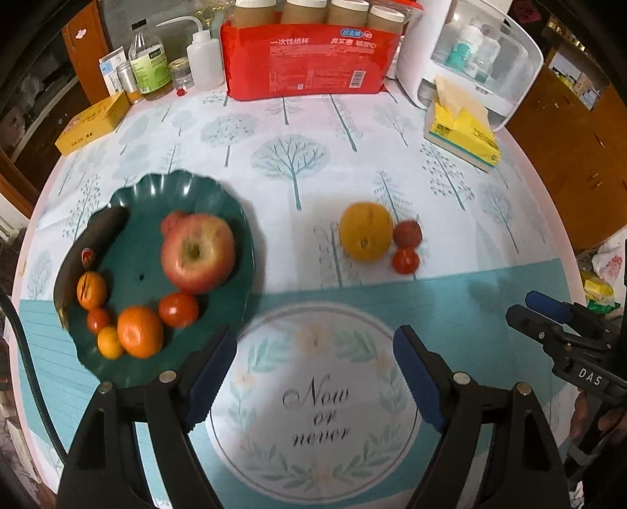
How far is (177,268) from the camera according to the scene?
16.2 centimetres

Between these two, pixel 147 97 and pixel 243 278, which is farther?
pixel 147 97

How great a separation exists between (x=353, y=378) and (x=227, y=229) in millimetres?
167

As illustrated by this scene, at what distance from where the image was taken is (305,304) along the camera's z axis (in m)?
0.218

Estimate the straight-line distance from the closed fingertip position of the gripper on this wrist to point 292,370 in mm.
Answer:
87

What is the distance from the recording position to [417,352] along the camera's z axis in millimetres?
88

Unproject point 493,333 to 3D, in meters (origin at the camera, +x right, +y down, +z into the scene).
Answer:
(0.218, 0.081, 0.220)

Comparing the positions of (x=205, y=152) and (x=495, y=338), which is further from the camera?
(x=205, y=152)

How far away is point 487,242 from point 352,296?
21.5cm

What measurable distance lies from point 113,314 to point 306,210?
241 millimetres

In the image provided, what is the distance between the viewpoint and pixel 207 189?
22.7 cm

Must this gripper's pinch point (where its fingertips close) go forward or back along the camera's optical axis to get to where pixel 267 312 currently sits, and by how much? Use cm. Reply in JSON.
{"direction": "forward", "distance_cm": 8.1}

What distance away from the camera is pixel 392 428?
180 millimetres

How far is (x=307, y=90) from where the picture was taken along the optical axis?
33.0 centimetres

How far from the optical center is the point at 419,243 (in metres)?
0.230

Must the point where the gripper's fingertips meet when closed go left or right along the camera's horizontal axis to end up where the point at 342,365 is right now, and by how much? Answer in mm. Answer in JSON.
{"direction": "right", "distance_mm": 27}

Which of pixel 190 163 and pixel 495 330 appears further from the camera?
pixel 190 163

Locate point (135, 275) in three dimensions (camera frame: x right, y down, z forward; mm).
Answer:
(-185, 10, 203)

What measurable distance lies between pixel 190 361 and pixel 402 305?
19.8cm

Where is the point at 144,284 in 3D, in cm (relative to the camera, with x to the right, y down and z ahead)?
(-16.9, 1.9, 20.1)

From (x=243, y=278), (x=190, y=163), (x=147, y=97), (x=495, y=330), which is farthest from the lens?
(x=147, y=97)

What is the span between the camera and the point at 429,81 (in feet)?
0.957

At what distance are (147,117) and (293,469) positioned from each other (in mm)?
568

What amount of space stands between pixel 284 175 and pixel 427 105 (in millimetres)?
338

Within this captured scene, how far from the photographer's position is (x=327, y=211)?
25.5cm

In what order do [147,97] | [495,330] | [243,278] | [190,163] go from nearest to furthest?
[243,278] → [495,330] → [190,163] → [147,97]

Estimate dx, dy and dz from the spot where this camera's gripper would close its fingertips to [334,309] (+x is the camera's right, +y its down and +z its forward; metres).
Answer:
(0.020, 0.005, 0.087)
